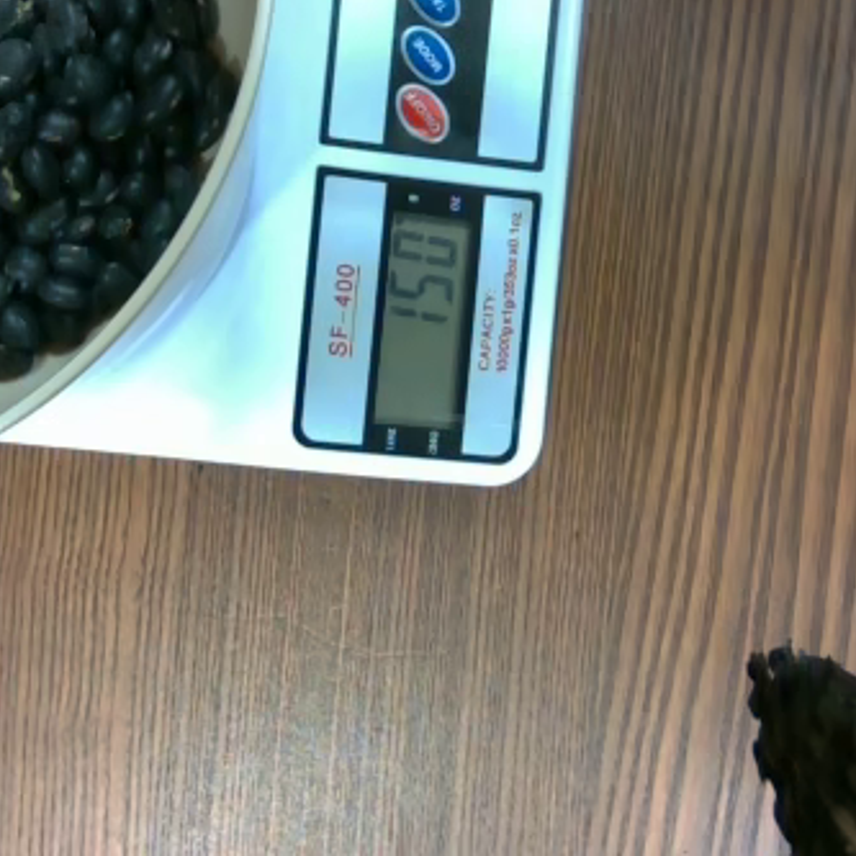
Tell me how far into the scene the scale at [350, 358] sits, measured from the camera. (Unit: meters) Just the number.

0.202

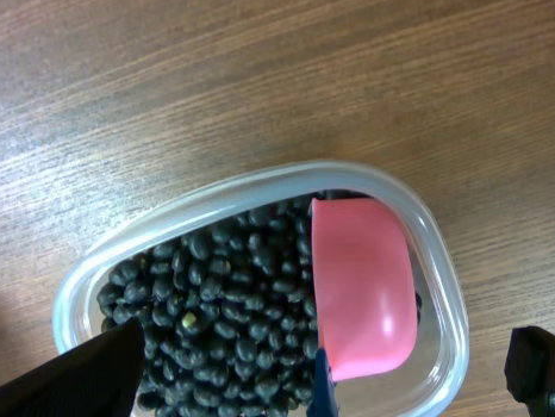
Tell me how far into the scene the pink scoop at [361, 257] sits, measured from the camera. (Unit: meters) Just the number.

0.145

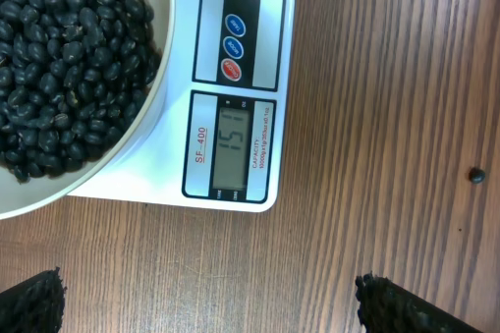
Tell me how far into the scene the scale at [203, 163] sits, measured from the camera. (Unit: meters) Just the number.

0.202

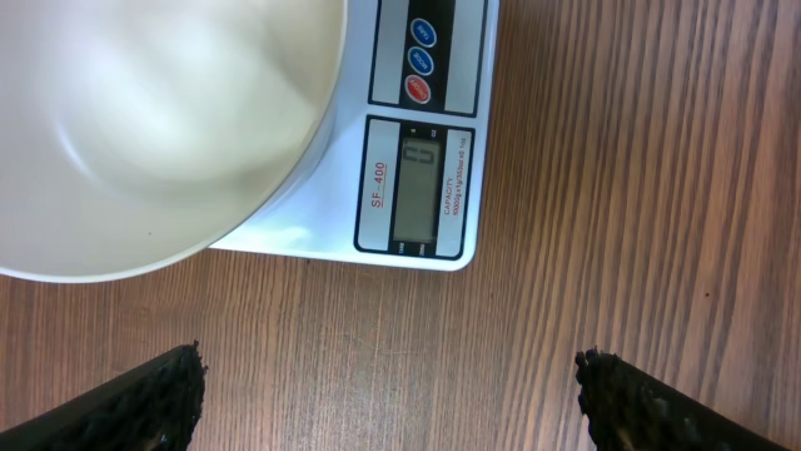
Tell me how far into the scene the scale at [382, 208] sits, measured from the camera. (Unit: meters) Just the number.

0.202

